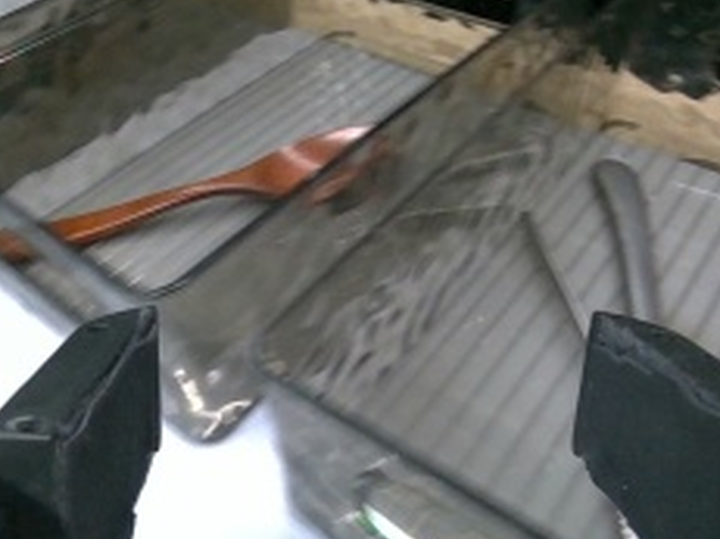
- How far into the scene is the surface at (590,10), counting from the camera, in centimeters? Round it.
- approx. 31 cm
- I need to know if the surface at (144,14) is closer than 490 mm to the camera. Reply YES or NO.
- YES
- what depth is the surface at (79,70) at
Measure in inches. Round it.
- approx. 11 in
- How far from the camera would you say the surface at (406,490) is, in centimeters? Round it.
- approx. 15 cm
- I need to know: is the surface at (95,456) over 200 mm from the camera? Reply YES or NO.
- NO
